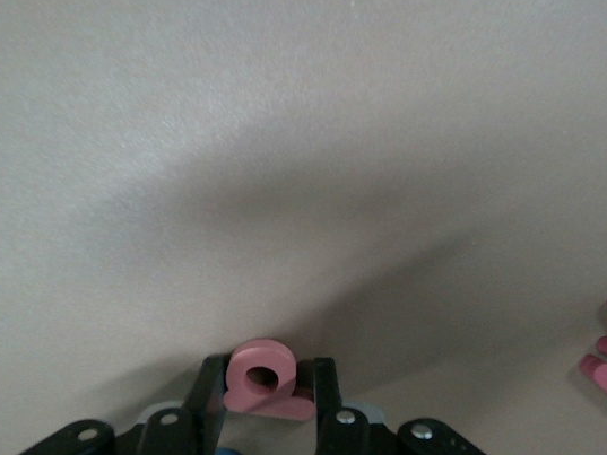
**What's the z-distance of the point at (584, 252) from the camera? No need to be exact.**
168 mm

**What's the 3D distance the point at (251, 41) to the point at (285, 143)? No need to be exact.**
36 mm

**Please determine how far apart the point at (302, 237) and the point at (558, 23) are. No need to be exact.**
120 mm

**In the actual world, the point at (584, 252) is how far from the point at (381, 233)? No need to be exact.**
80 mm

**The point at (285, 143) is how far from the camera? No need to be exact.**
152 mm

**Depth of the point at (302, 237) from the viewer? No need to be exact.**
157 mm

**Camera-to-point at (558, 23) range? No need to be exact.**
156 mm

